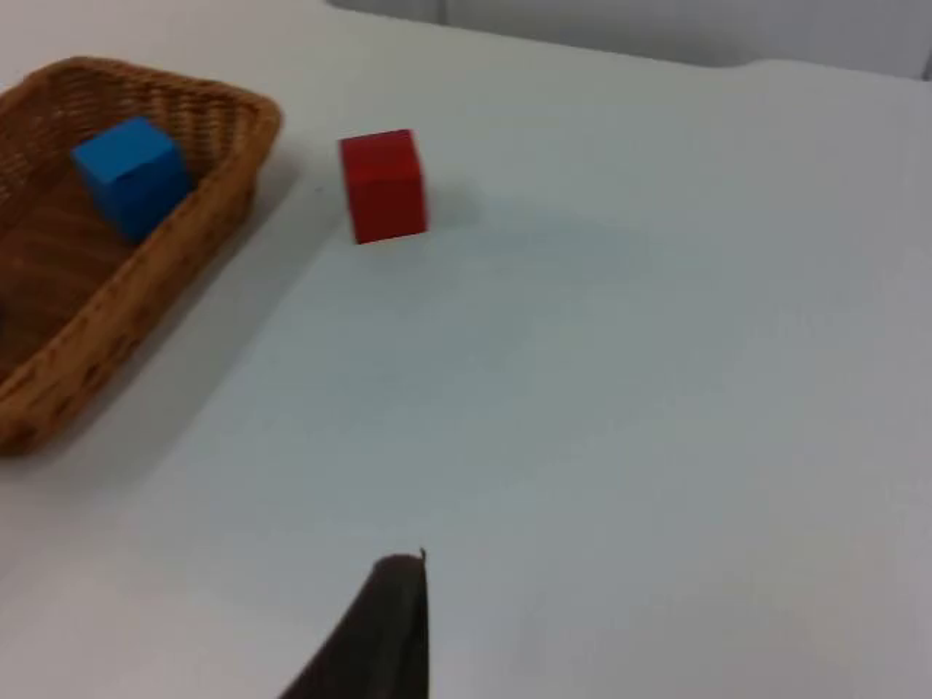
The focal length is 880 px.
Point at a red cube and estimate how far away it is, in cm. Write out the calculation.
Location: (380, 160)
Edge pixels: (375, 135), (393, 236)
Apparent span = sqrt((393 - 375)**2 + (236 - 135)**2) = 103 px
Physical span ~ 6.6 cm
Depth = focal length * physical span / apparent span = 880 * 6.6 / 103 = 56.4 cm
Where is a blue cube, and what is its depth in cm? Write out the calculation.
Location: (131, 166)
Edge pixels: (95, 201), (181, 155)
Apparent span = sqrt((181 - 95)**2 + (201 - 155)**2) = 98 px
Physical span ~ 6.3 cm
Depth = focal length * physical span / apparent span = 880 * 6.3 / 98 = 56.6 cm
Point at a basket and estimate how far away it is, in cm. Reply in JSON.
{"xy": [56, 287], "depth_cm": 55.7}
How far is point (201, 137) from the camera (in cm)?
61.9
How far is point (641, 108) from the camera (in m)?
0.679
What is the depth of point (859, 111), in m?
0.666
